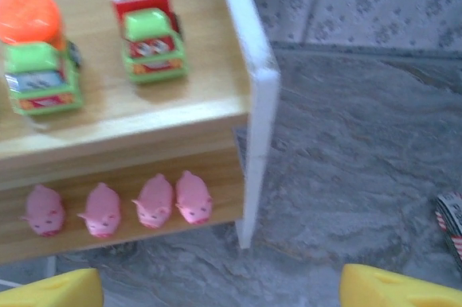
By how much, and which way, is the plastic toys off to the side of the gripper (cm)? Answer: Looks like 5.8 centimetres left.
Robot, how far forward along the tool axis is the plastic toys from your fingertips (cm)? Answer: It's 17.8 centimetres.
